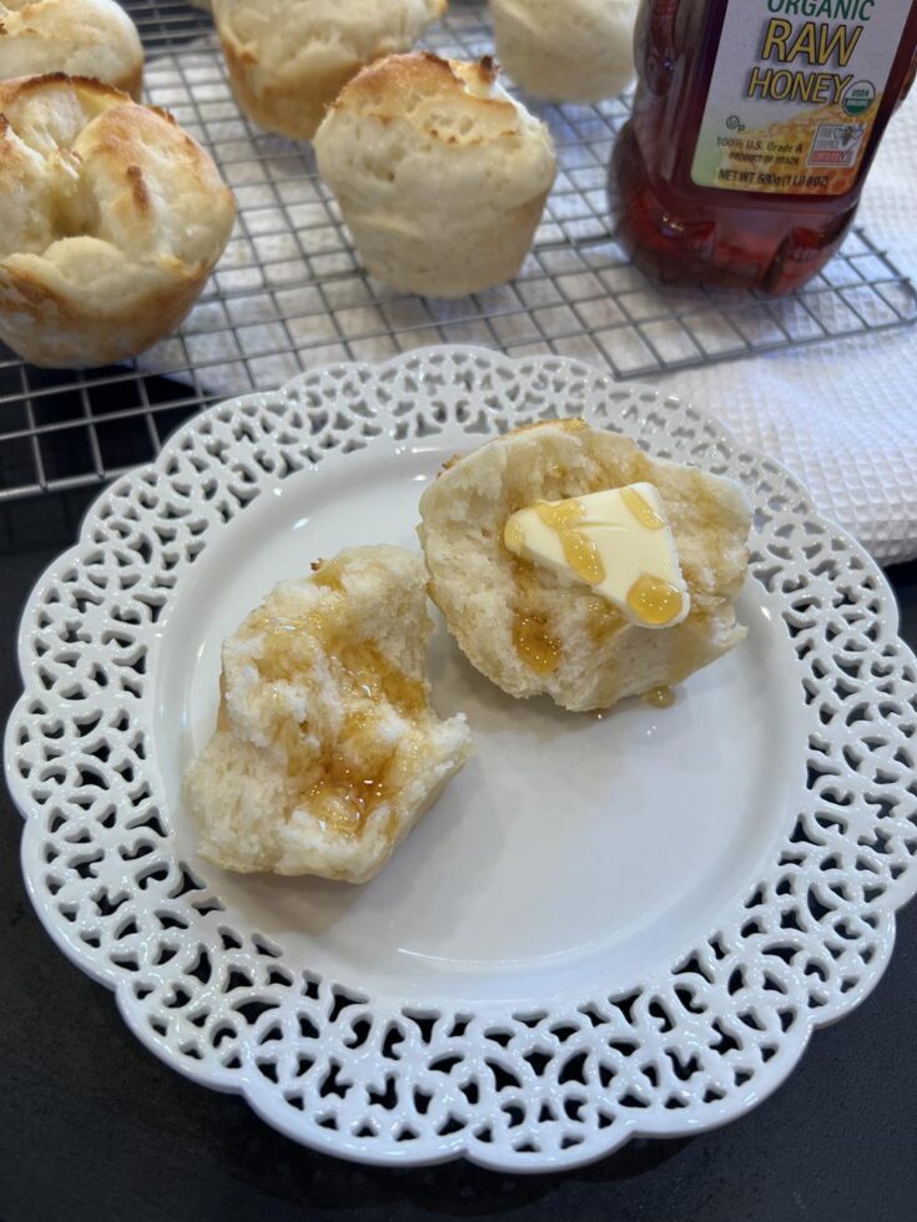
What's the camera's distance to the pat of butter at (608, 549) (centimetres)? 34.6
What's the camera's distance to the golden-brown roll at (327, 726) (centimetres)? 32.7
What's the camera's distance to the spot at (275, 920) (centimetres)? 32.3
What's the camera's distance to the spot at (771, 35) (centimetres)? 40.7
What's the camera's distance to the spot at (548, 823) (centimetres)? 34.4
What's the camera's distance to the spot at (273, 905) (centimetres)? 32.5
